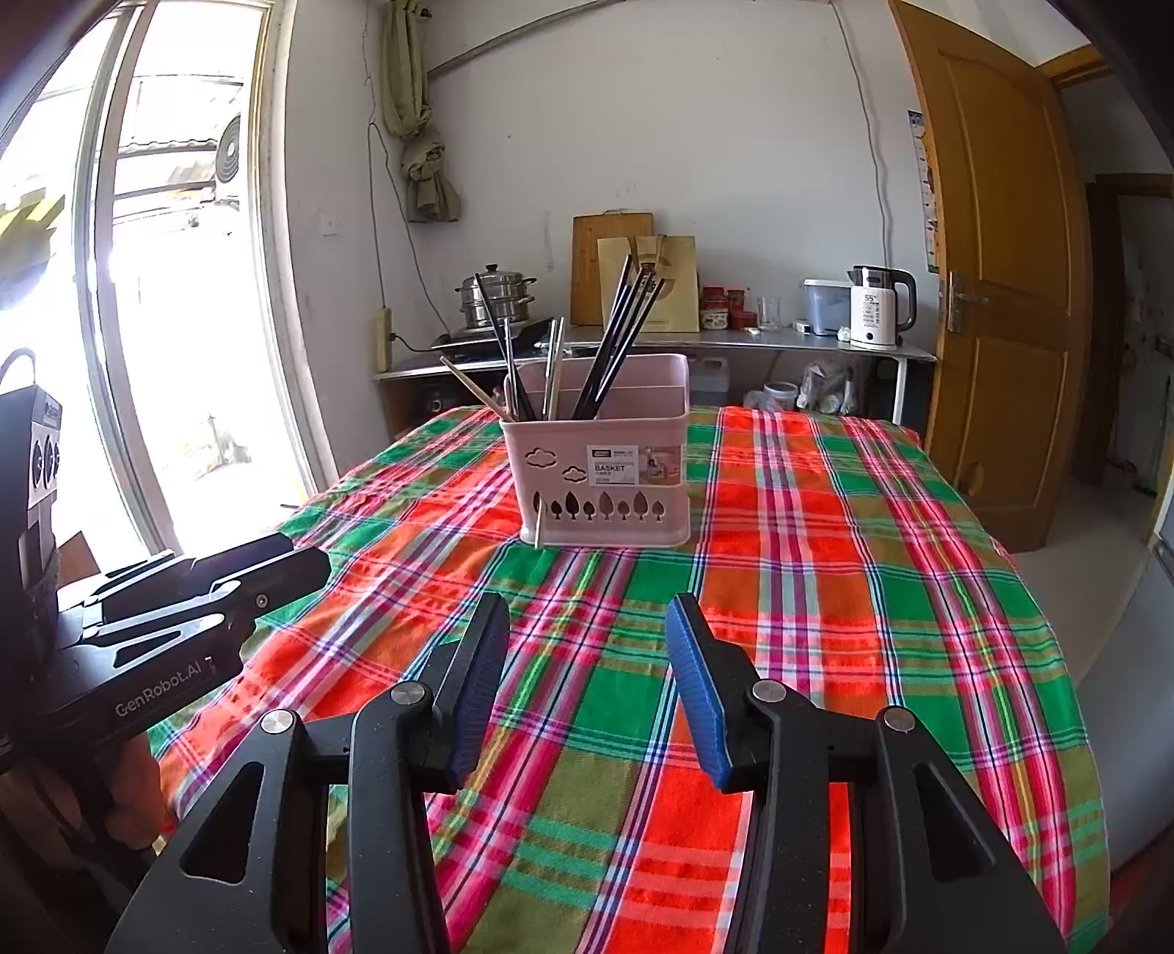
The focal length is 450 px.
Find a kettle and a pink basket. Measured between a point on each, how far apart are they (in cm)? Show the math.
Kettle: at (874, 296), depth ≈ 96.0 cm
Pink basket: at (605, 481), depth ≈ 35.3 cm
Offset across the image ≈ 93.7 cm
Depth offset = 96.0 − 35.3 = 60.7 cm
Total distance = √(offset across the image² + depth offset²) = √(93.7² + 60.7²) = 111.6 cm
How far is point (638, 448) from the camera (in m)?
0.33
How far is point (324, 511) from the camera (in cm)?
47.3
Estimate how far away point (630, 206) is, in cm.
143.9
